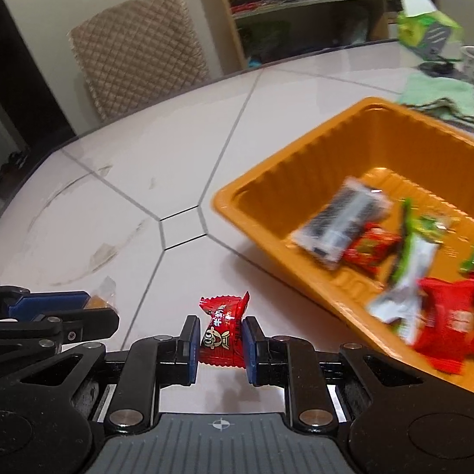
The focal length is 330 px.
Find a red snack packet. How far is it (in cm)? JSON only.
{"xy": [222, 347], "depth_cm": 13.6}
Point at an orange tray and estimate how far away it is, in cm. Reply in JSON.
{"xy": [398, 150], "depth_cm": 28.2}
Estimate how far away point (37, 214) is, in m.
0.447
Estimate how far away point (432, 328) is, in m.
0.176
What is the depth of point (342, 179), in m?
0.294
